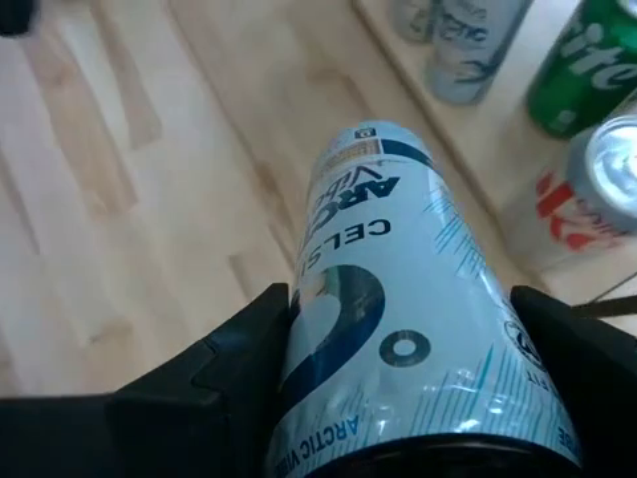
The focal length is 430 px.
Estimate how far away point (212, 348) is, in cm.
7.2
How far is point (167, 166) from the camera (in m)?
0.38
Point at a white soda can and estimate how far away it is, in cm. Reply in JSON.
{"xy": [478, 24], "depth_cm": 26.2}
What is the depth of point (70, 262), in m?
0.35
